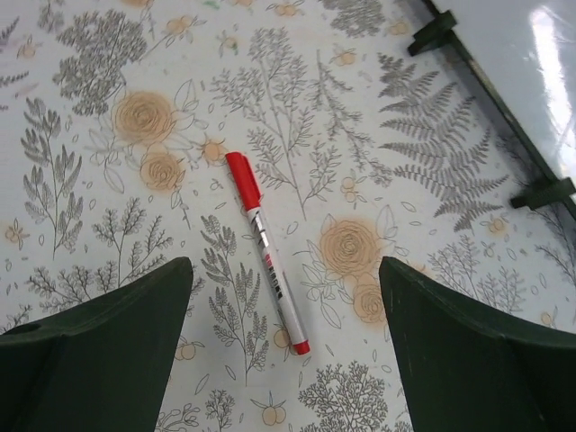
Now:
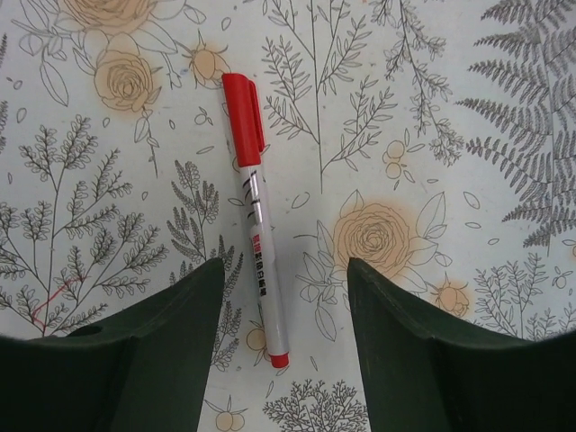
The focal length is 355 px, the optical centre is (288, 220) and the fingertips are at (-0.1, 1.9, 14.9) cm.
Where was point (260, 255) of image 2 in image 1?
[273, 268]
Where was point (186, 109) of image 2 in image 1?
[204, 181]
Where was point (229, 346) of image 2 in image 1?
[262, 348]
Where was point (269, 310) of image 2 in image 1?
[287, 309]
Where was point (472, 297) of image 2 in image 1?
[432, 275]
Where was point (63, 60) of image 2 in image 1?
[119, 165]
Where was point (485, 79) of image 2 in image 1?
[392, 130]
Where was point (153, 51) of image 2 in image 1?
[177, 149]
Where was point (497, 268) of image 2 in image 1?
[441, 250]
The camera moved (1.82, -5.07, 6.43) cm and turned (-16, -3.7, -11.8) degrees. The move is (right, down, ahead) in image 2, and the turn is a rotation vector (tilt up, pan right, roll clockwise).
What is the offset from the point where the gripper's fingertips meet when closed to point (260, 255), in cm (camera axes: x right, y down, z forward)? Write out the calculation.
Match in image 1: (273, 268)
Lens distortion: small
With the camera's turn undone = (273, 268) rotated by (16, 3.7, 11.8) degrees = (297, 167)
Shift in y = 167 - 255 = -88 px
Pixels from centre = 167 - 220 = -53 px
Depth = (focal length * move down - pixels from centre * move ahead) / shift = (355 * (-5.07) - (-53) * 6.43) / (-88) = (-1799.85 - (-340.79)) / (-88) = -1459.06 / (-88) = 16.6 cm
Right of the camera = (x - centre x) * depth / focal length = (260 - 288) * 16.6 / 355 = -1.3 cm
Down from the camera = (y - centre y) * depth / focal length = (255 - 220) * 16.6 / 355 = 1.6 cm
From the fingertips = (right, down, depth) - fingertips = (-1.3, 1.6, 16.6) - (-0.1, 1.9, 14.9) = (-1.2, -0.3, 1.7) cm
Between the fingers? maybe
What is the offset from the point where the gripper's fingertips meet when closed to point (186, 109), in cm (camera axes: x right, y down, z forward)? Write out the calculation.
Match in image 1: (204, 181)
Lens distortion: small
With the camera's turn undone = (204, 181) rotated by (16, 3.7, 11.8) degrees = (243, 61)
Shift in x = 243 - 186 = 57 px
Pixels from centre = 243 - 288 = -45 px
Depth = (focal length * move right - pixels from centre * move ahead) / shift = (355 * 1.82 - (-45) * 6.43) / 57 = (646.1 - (-289.35)) / 57 = 935.45 / 57 = 16.4 cm
Right of the camera = (x - centre x) * depth / focal length = (186 - 288) * 16.4 / 355 = -4.7 cm
Down from the camera = (y - centre y) * depth / focal length = (109 - 220) * 16.4 / 355 = -5.1 cm
From the fingertips = (right, down, depth) - fingertips = (-4.7, -5.1, 16.4) - (-0.1, 1.9, 14.9) = (-4.6, -7.0, 1.5) cm
Between the fingers? no
